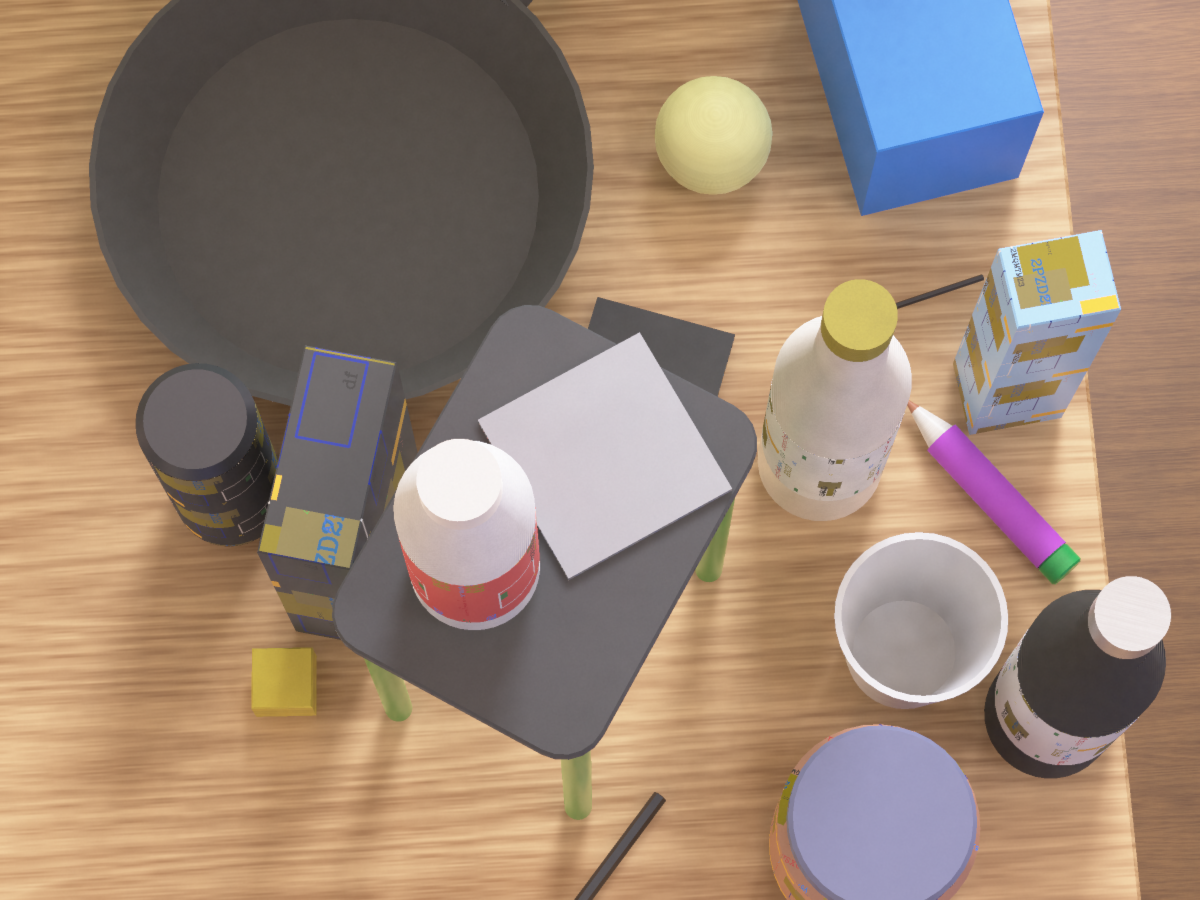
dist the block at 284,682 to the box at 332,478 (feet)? Estimated: 0.5 ft.
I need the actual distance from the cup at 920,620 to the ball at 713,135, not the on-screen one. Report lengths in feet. Best guess: 0.8 ft.
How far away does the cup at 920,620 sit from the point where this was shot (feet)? It's 4.6 ft away.
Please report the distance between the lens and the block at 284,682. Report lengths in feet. 4.5 ft.
